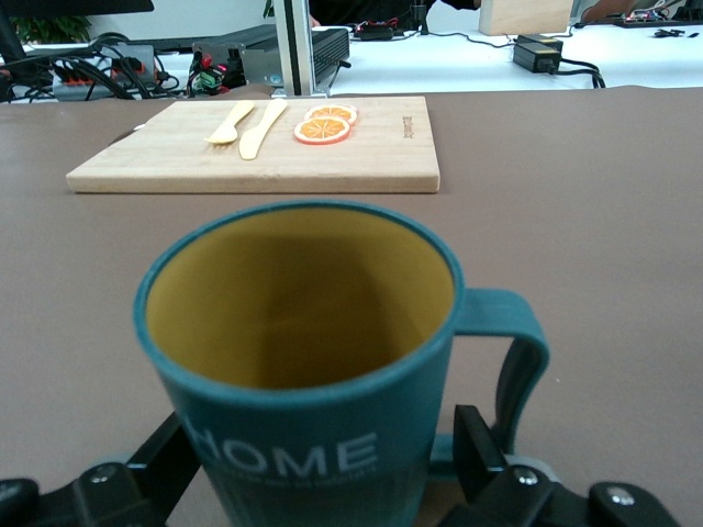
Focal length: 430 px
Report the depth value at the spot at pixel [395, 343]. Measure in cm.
14.5 centimeters
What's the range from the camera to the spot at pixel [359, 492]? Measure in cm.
10.1 centimeters
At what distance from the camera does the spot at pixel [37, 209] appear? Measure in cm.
36.2 centimeters
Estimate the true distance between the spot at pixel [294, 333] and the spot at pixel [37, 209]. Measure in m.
0.336 meters
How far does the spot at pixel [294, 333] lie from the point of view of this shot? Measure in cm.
15.1 centimeters
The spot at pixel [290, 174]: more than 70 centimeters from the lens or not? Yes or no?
no
